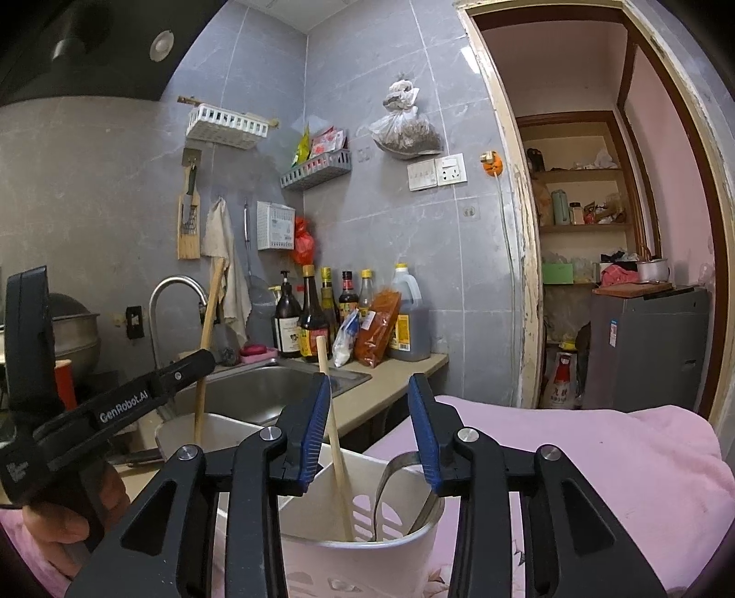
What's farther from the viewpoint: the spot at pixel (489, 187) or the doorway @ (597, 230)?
the doorway @ (597, 230)
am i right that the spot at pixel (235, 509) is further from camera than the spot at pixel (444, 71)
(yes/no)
no
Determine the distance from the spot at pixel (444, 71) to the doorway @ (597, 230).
~1518mm
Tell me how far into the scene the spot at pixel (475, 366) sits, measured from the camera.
~703mm
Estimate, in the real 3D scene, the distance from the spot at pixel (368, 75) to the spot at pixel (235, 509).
~1156mm
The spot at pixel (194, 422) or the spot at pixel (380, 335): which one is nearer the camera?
the spot at pixel (194, 422)
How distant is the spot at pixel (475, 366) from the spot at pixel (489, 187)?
~472mm
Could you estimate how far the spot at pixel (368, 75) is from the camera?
~779mm
